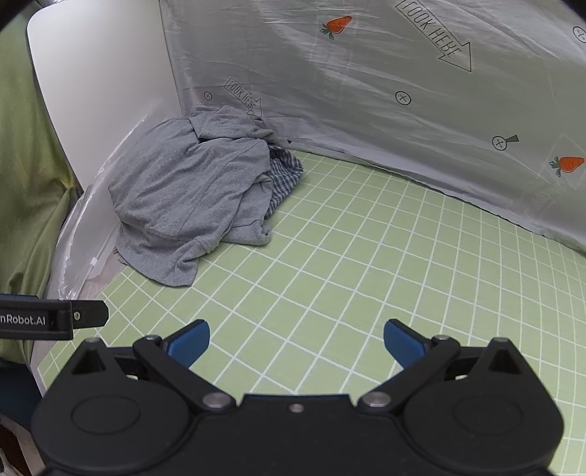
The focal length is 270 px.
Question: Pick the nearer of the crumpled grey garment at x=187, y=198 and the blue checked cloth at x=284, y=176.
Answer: The crumpled grey garment.

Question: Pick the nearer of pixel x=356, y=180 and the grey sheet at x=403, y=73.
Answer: The grey sheet at x=403, y=73.

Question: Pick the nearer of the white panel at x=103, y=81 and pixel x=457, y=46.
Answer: Pixel x=457, y=46.

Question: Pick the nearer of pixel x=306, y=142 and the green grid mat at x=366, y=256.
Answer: The green grid mat at x=366, y=256.

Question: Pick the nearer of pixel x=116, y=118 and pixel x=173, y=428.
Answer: Pixel x=173, y=428.

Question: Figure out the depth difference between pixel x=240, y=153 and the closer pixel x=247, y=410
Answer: 38.3 centimeters.

